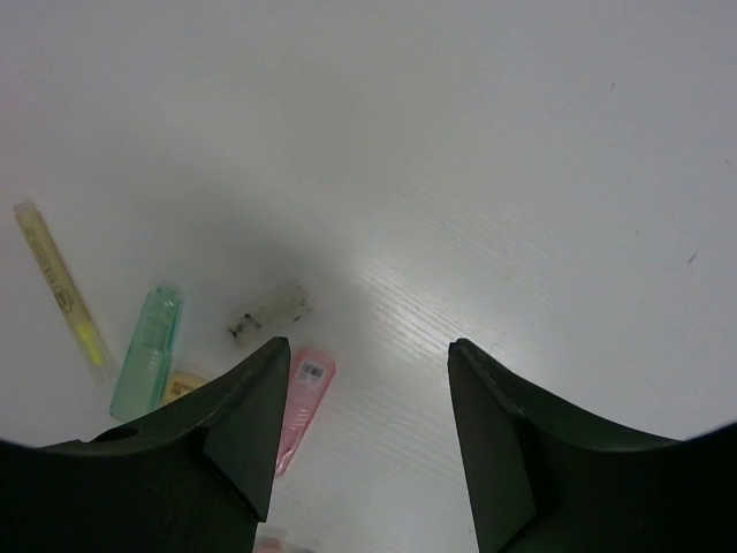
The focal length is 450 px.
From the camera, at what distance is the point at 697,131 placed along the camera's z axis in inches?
12.54

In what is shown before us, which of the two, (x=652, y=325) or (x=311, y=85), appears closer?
(x=311, y=85)

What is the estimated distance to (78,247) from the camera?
278mm

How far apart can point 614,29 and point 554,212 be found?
0.137 m

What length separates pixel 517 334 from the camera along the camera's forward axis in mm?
305

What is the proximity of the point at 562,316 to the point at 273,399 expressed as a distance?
242mm

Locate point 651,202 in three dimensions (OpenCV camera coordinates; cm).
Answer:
(19.2, -5.6, 31.5)

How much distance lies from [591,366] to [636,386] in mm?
37

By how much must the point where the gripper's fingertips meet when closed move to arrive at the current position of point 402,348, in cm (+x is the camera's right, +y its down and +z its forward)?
(2.0, 2.2, 14.9)

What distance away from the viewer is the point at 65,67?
277 millimetres

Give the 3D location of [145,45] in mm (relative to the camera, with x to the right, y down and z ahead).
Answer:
(-146, -149, 282)

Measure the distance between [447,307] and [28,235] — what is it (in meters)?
0.266

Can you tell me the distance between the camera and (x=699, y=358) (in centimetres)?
31.8

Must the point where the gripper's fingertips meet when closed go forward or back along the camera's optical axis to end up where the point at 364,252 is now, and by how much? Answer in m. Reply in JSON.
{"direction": "forward", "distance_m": 0.146}

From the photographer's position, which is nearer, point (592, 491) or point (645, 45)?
point (592, 491)

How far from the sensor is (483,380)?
0.103 meters

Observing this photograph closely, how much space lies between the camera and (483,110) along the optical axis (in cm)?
30.3

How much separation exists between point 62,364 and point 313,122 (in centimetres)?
21.8

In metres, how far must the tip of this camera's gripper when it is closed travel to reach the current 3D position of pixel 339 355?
0.149

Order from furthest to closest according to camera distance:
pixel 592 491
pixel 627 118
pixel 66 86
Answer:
pixel 627 118, pixel 66 86, pixel 592 491

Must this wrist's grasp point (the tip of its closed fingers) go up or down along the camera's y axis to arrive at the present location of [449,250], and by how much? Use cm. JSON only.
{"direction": "up", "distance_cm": 4.2}

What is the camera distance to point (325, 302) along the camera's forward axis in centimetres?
29.2

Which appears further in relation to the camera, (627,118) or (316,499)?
(627,118)

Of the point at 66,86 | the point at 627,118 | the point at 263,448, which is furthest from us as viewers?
the point at 627,118

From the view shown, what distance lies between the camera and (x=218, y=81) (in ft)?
0.939

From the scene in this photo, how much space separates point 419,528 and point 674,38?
1.254ft

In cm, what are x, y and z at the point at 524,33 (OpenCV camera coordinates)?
(10.1, -16.9, 30.6)
